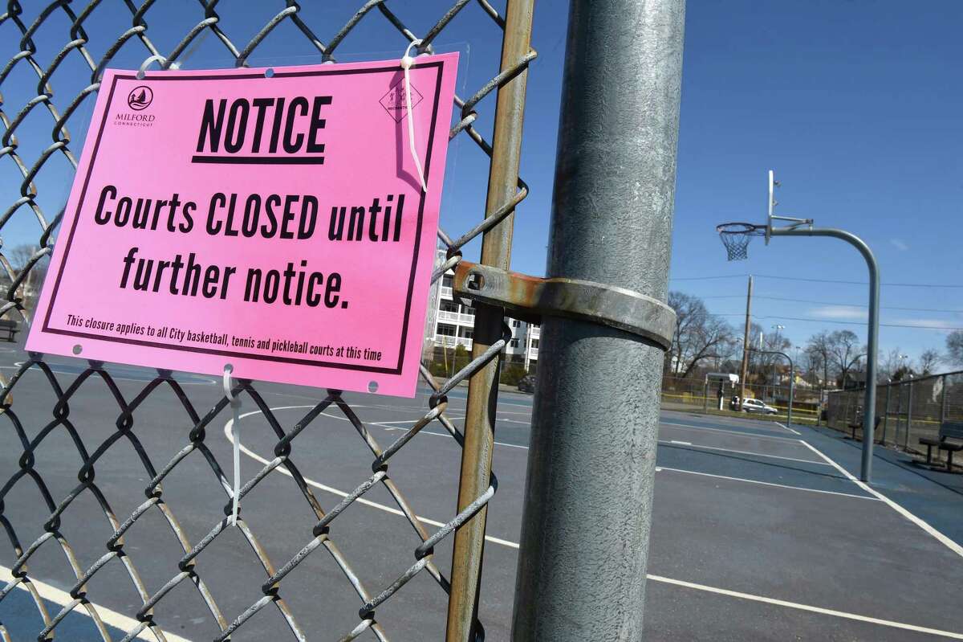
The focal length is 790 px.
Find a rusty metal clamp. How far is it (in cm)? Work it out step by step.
Location: (566, 300)
Edges: (454, 279), (674, 323)
Apparent span = sqrt((674 - 454)**2 + (323 - 279)**2) = 224 px
Physical span ~ 12.6 cm
Distance = focal length * physical span / apparent span = 790 * 12.6 / 224 = 44.4 cm
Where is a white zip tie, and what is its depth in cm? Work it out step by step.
Location: (234, 439)
Edges: (228, 363), (236, 524)
Apparent span = sqrt((236 - 228)**2 + (524 - 363)**2) = 161 px
Physical span ~ 11.8 cm
Distance = focal length * physical span / apparent span = 790 * 11.8 / 161 = 57.9 cm
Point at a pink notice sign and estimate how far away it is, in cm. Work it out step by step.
Location: (255, 223)
Edges: (47, 276), (443, 177)
Apparent span = sqrt((443 - 47)**2 + (276 - 177)**2) = 408 px
Physical span ~ 31.0 cm
Distance = focal length * physical span / apparent span = 790 * 31.0 / 408 = 60.0 cm
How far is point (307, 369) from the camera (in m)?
0.562
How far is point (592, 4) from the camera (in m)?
0.468
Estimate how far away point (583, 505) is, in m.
0.430
